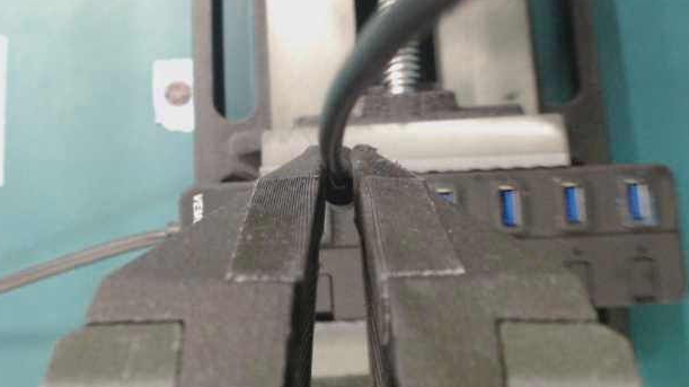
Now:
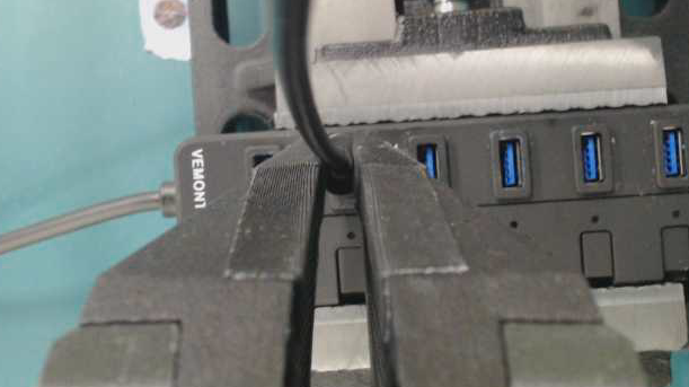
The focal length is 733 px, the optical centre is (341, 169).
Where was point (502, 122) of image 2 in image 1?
[439, 178]
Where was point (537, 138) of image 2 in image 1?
[466, 191]
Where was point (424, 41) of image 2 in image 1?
[379, 114]
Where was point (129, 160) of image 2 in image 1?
[137, 213]
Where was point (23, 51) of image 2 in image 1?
[54, 121]
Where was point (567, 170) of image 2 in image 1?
[490, 216]
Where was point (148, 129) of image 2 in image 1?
[154, 187]
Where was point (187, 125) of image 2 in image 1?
[187, 185]
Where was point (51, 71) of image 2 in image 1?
[76, 138]
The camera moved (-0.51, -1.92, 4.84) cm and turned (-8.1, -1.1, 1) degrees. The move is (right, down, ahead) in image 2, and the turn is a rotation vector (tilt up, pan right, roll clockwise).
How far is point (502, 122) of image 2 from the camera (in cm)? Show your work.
Match in image 1: (439, 178)
Lens distortion: small
Without the rotation = (439, 178) rotated by (8.1, 1.1, -1) degrees = (454, 72)
Disparity in y = 72 - 122 = -50 px
Pixels from centre = 72 - 169 = -97 px
Depth = (focal length * move down - pixels from centre * move ahead) / disparity = (733 * (-1.92) - (-97) * 4.84) / (-50) = (-1407.36 - (-469.48)) / (-50) = -937.88 / (-50) = 18.8 cm
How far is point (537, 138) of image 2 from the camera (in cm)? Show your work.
Match in image 1: (466, 191)
Lens distortion: small
Without the rotation = (466, 191) rotated by (8.1, 1.1, -1) degrees = (481, 85)
Disparity in x = 481 - 537 = -56 px
Pixels from centre = 481 - 341 = 140 px
Depth = (focal length * move right - pixels from centre * move ahead) / disparity = (733 * (-0.51) - 140 * 4.84) / (-56) = (-373.83 - 677.6) / (-56) = -1051.43 / (-56) = 18.8 cm
